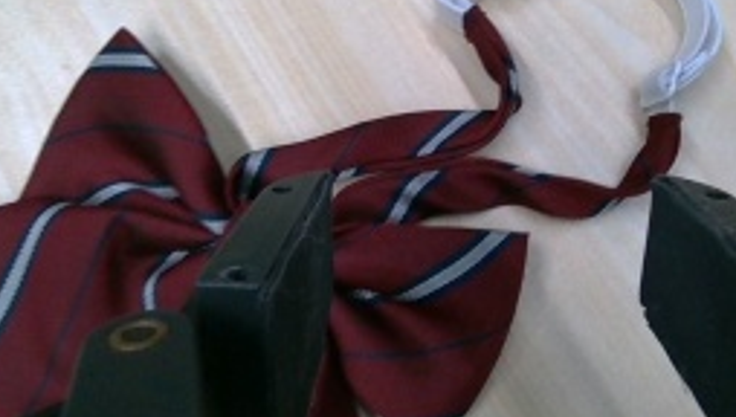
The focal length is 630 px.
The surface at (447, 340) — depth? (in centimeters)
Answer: 15.4 cm
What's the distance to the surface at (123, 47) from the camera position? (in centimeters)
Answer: 16.5 cm
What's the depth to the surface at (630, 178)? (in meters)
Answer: 0.157 m
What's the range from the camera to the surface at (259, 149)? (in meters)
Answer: 0.172 m
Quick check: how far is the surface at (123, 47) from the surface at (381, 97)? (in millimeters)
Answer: 67 mm
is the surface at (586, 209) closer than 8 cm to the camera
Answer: No
